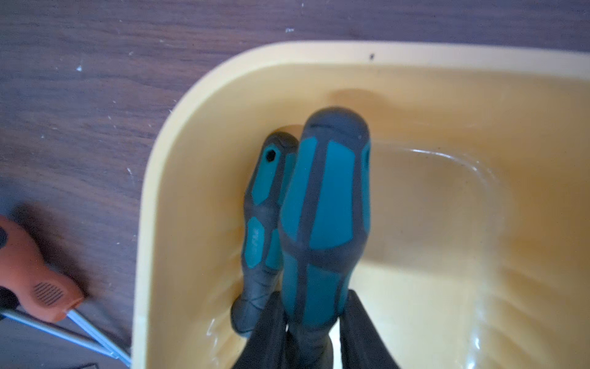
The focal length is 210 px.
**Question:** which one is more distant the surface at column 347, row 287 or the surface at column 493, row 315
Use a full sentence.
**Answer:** Looking at the surface at column 347, row 287 and the surface at column 493, row 315, the one further back is the surface at column 493, row 315.

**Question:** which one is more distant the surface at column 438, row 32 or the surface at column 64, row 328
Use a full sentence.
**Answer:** Looking at the surface at column 438, row 32 and the surface at column 64, row 328, the one further back is the surface at column 64, row 328.

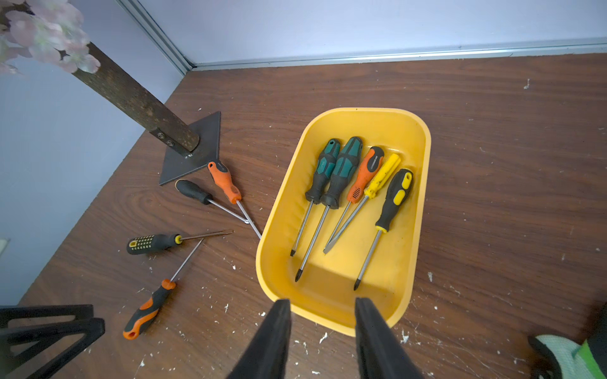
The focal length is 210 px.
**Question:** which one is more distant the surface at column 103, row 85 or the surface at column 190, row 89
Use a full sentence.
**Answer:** Looking at the surface at column 103, row 85 and the surface at column 190, row 89, the one further back is the surface at column 190, row 89.

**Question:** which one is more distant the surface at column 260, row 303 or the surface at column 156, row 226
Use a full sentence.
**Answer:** Looking at the surface at column 260, row 303 and the surface at column 156, row 226, the one further back is the surface at column 156, row 226.

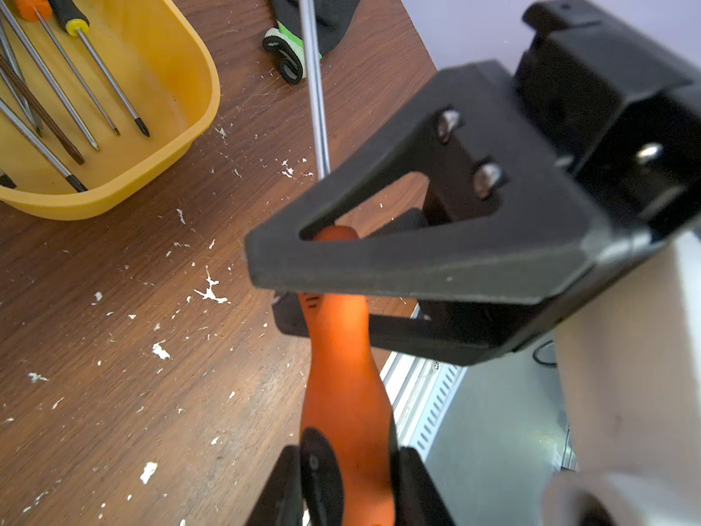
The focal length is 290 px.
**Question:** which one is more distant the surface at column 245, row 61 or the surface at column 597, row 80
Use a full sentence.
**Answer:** Looking at the surface at column 245, row 61 and the surface at column 597, row 80, the one further back is the surface at column 245, row 61.

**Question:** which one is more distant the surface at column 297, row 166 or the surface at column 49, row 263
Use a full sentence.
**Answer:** Looking at the surface at column 297, row 166 and the surface at column 49, row 263, the one further back is the surface at column 297, row 166.

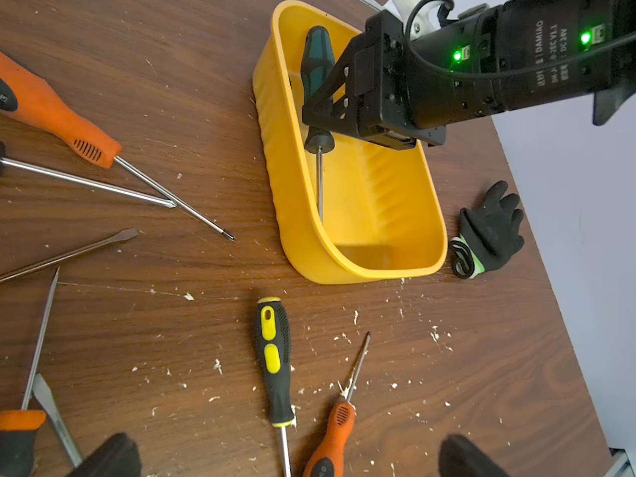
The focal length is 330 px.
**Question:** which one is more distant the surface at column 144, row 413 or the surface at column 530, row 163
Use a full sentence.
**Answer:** Looking at the surface at column 144, row 413 and the surface at column 530, row 163, the one further back is the surface at column 530, row 163.

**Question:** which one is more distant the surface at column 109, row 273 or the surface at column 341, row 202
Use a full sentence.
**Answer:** Looking at the surface at column 109, row 273 and the surface at column 341, row 202, the one further back is the surface at column 341, row 202.

